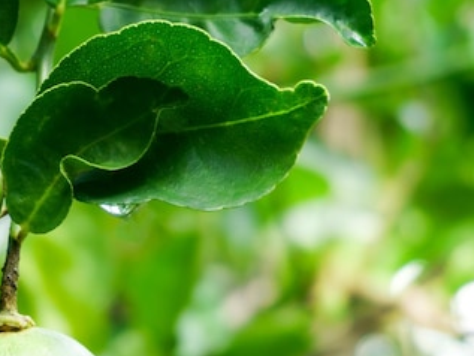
What's the distance from my viewpoint to the glossy leaf at 201,129? Measure in centimeters. No need to be exact.
The glossy leaf at 201,129 sits about 36 centimeters away.
In this picture, how far from the camera is the point at 126,74? Measure in centimeters. No need to be exact.
Approximately 35 centimeters.
Measure the straight-line distance from the point at 126,94 to the glossy leaf at 201,129. Measure in centimeters. No need to be exact.
Roughly 2 centimeters in a straight line.
